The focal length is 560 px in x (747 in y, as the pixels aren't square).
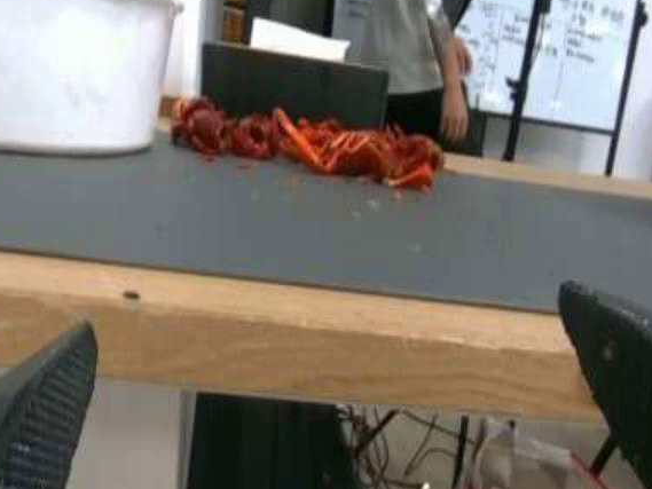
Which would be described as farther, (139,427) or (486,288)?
(139,427)

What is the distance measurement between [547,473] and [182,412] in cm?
74.0

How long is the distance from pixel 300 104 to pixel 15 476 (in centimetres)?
62.3

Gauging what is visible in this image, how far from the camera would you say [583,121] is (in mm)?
2870

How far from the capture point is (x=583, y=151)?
122.71 inches

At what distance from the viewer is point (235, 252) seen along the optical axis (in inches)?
9.49

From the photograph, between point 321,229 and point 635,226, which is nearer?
point 321,229

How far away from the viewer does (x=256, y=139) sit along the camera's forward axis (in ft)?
1.697

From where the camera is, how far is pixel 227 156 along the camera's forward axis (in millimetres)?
491

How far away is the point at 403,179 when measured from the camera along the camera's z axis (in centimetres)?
47.6

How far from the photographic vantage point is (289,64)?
2.197 feet

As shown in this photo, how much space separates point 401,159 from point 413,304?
11.28 inches

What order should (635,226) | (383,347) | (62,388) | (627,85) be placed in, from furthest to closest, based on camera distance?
(627,85) > (635,226) > (383,347) > (62,388)

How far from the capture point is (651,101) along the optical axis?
2.954m

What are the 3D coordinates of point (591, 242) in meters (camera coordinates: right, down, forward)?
(0.176, -0.001, 0.386)

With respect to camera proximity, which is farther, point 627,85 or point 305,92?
point 627,85

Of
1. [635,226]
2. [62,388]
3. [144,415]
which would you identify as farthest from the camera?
[144,415]

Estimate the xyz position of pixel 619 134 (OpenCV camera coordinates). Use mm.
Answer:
(1495, -420, 2991)

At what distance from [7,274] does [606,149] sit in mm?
3380

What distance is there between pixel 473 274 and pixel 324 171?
0.224 m

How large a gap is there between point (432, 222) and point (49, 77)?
0.259 metres

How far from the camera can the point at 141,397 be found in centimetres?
89.2

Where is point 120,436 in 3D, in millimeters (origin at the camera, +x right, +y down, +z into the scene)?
(-344, 242, 897)
